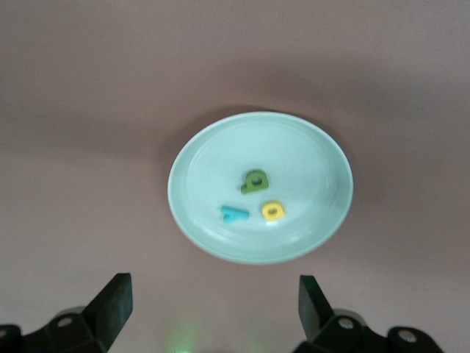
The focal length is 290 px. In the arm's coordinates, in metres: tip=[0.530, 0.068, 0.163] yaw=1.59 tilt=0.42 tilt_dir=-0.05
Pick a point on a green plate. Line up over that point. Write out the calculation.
Green plate: pixel (213, 154)
Where the gripper would land: (229, 157)
Offset right in the picture ≈ -0.016 m
Offset up in the picture ≈ 0.003 m
Picture right, in the arm's axes = (cos(yaw), sin(yaw)) = (cos(1.59), sin(1.59)) = (-0.019, 1.000)
Picture up, in the arm's axes = (-sin(yaw), cos(yaw)) = (-1.000, -0.019)
Move = offset right * picture right + offset up * picture up = -0.016 * (-0.019, 1.000) + 0.003 * (-1.000, -0.019) = (-0.003, -0.016) m
New position = tip + move = (0.530, 0.068) + (-0.003, -0.016) = (0.527, 0.052) m
Length of the move = sqrt((-0.003)^2 + (-0.016)^2) = 0.016 m
Lined up before moving (within 0.02 m)? 0.016 < 0.02, so yes
